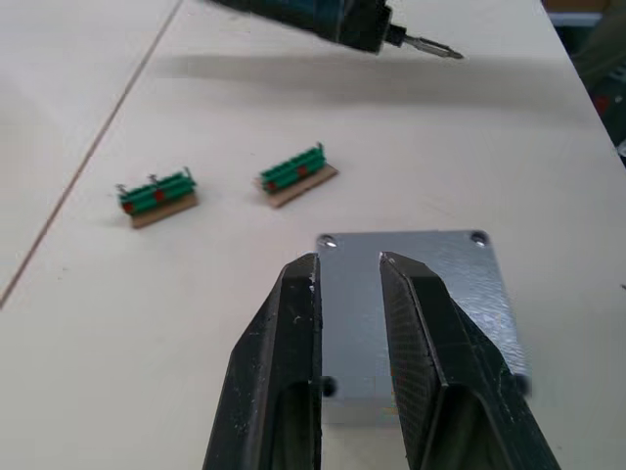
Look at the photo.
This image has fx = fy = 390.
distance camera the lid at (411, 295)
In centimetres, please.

7.4 cm

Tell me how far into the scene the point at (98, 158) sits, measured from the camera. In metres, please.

0.298 m

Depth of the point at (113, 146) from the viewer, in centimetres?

30.5 cm

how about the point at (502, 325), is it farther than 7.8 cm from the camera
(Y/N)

Y

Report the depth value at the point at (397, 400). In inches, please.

3.2 in

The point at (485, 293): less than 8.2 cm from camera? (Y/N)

N

